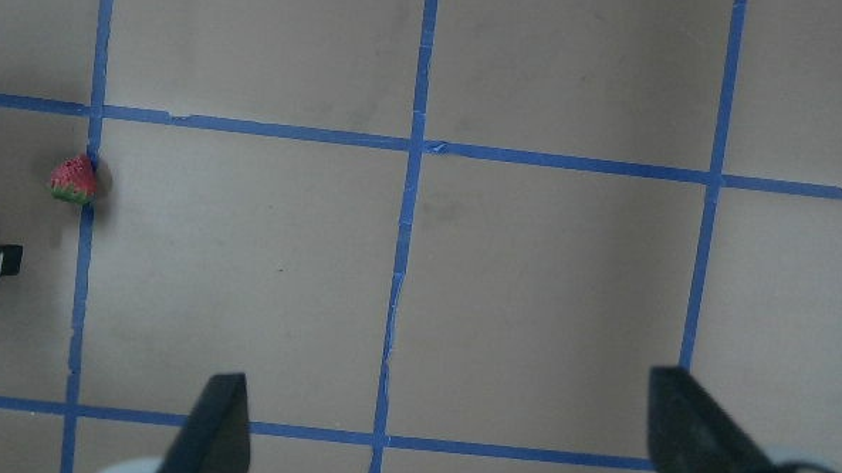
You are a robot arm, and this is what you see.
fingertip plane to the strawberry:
31.5 centimetres
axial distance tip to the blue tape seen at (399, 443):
34.3 centimetres
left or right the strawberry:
left
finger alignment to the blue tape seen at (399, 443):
left 1.1 centimetres, down 21.4 centimetres
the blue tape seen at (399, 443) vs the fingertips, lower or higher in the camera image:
lower
